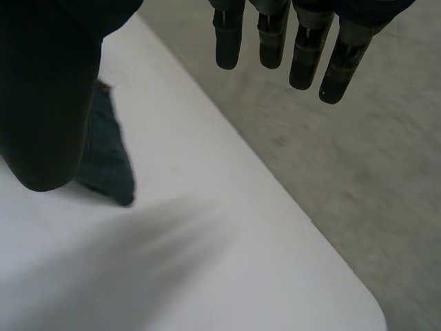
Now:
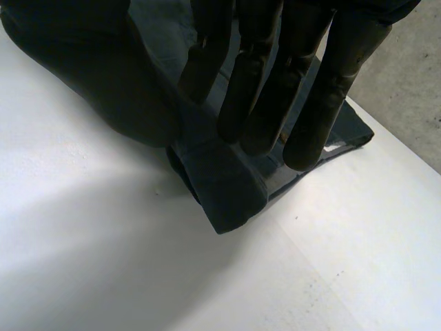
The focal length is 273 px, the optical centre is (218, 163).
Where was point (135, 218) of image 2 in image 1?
out of view
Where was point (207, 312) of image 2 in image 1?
out of view
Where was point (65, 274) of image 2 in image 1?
out of view
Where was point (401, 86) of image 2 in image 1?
[257, 107]
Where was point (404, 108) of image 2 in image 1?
[259, 126]
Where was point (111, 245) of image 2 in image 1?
out of view
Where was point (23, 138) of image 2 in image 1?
out of view
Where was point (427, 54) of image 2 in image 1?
[275, 84]
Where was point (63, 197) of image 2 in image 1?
out of view
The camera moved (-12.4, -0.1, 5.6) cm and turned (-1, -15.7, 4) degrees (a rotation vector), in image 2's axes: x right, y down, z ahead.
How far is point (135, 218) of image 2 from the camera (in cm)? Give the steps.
Same point in image 1: out of view, so can't triangulate
Depth by eye ≈ 15.9 cm
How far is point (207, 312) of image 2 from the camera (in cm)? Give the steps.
Same point in image 1: out of view, so can't triangulate
Depth by eye ≈ 13.8 cm
